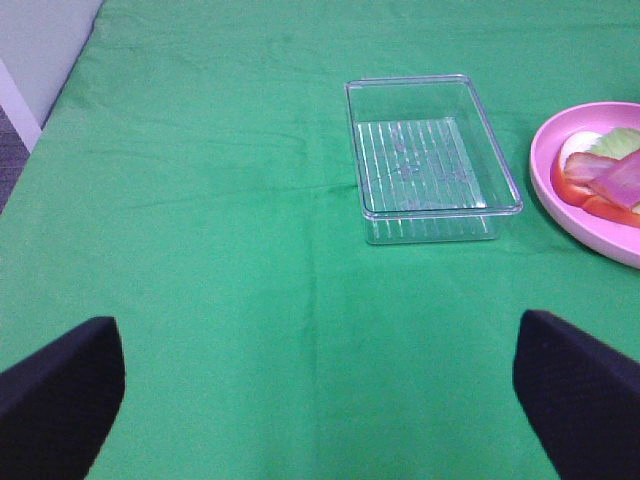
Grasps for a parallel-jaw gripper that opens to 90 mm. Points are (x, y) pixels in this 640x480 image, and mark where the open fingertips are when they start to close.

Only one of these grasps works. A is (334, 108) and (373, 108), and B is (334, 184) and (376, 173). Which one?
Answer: B

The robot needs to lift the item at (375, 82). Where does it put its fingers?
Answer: [[452, 140], [498, 134]]

